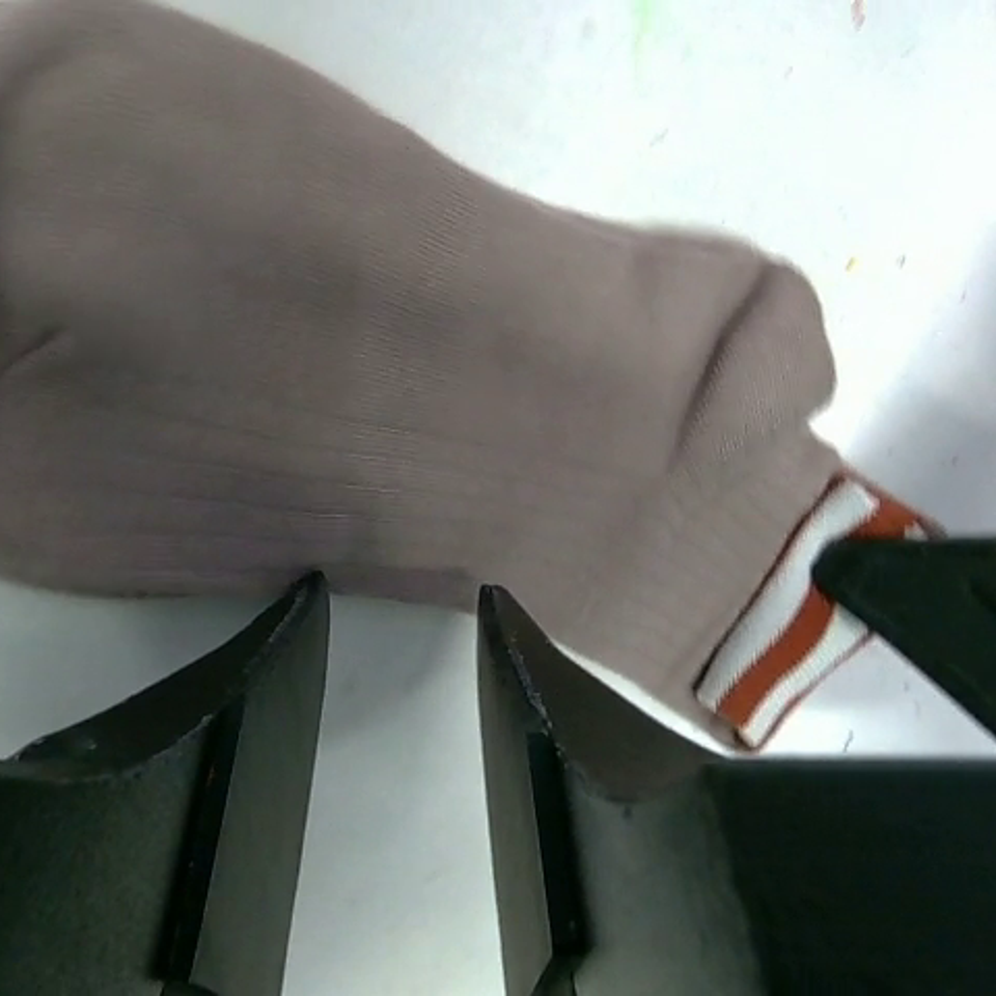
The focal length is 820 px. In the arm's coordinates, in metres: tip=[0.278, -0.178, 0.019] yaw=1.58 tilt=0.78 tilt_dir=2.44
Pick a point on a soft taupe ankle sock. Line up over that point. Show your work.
Soft taupe ankle sock: pixel (167, 322)
Where the gripper would land: (374, 580)
Gap right in the picture: about -0.037 m
Gap up in the picture: about 0.051 m
Picture right, in the arm's axes = (cos(yaw), sin(yaw)) = (cos(1.58), sin(1.58)) = (-0.009, 1.000)
Picture up, in the arm's axes = (-sin(yaw), cos(yaw)) = (-1.000, -0.009)
Move = gap right * picture right + gap up * picture up = -0.037 * (-0.009, 1.000) + 0.051 * (-1.000, -0.009) = (-0.051, -0.037) m
Goal = tip + move = (0.278, -0.178) + (-0.051, -0.037) = (0.227, -0.215) m
Distance to move = sqrt((-0.051)^2 + (-0.037)^2) = 0.063 m
Lined up before the move (within 0.02 m)? 0.063 >= 0.02, so no
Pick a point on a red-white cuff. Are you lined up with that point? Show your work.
Red-white cuff: pixel (793, 633)
Where the gripper would land: (374, 580)
Gap right in the picture: about 0.115 m
Gap up in the picture: about -0.034 m
Picture right, in the arm's axes = (cos(yaw), sin(yaw)) = (cos(1.58), sin(1.58)) = (-0.009, 1.000)
Picture up, in the arm's axes = (-sin(yaw), cos(yaw)) = (-1.000, -0.009)
Move = gap right * picture right + gap up * picture up = 0.115 * (-0.009, 1.000) + (-0.034) * (-1.000, -0.009) = (0.033, 0.115) m
Goal = tip + move = (0.278, -0.178) + (0.033, 0.115) = (0.311, -0.063) m
Distance to move = sqrt(0.033^2 + 0.115^2) = 0.120 m
Lined up (within 0.02 m)? 0.120 >= 0.02, so no
